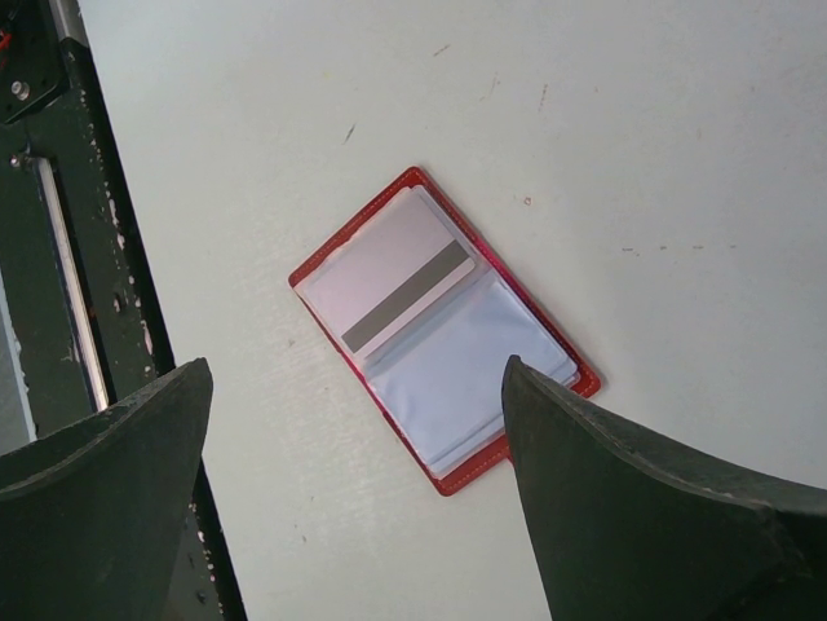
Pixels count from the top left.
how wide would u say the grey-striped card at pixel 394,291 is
Probably around 6.0 cm.
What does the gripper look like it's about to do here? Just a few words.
Possibly picking up the card holder
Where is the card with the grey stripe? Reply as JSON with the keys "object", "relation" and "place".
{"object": "card with the grey stripe", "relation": "in", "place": "red-edged holder"}
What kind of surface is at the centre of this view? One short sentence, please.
It is a plain white surface with a few scuffs and marks.
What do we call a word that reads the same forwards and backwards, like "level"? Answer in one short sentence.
It is called a palindrome.
